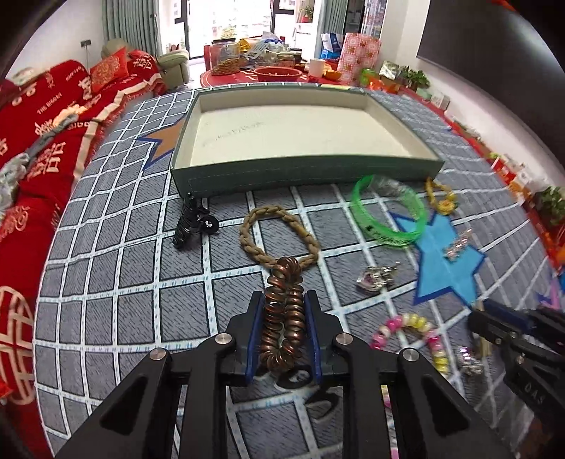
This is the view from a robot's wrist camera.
I'm trying to tell which is farther from the camera, the spot at (450, 310) or the spot at (416, 219). -> spot at (416, 219)
I'm trying to tell which is farther from the camera, the spot at (241, 63) or the spot at (375, 76). -> spot at (375, 76)
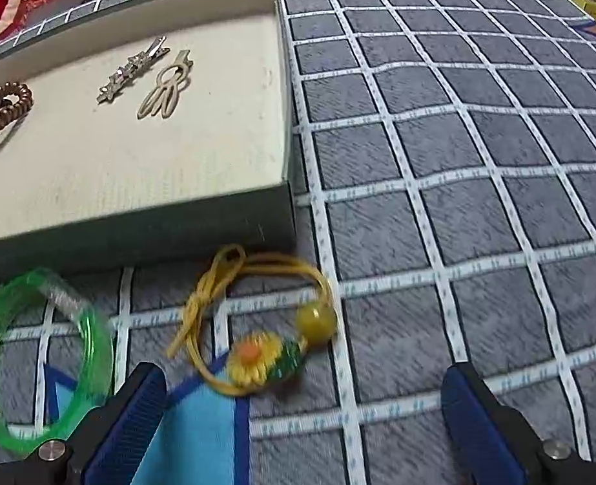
I'm trying to tell which is farther from the camera, the spot at (123, 68) or the spot at (246, 229). -> spot at (123, 68)
I'm trying to tell which is farther from the camera, the spot at (484, 75) or the spot at (271, 194). -> spot at (484, 75)
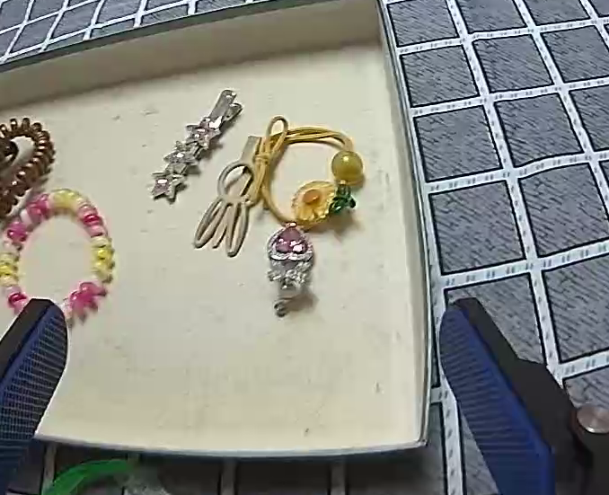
I'm trying to tell which is farther from the camera, the spot at (167, 118) or the spot at (254, 285). -> spot at (167, 118)
I'm trying to tell which is farther from the camera, the spot at (440, 185) or the spot at (103, 20). -> spot at (103, 20)
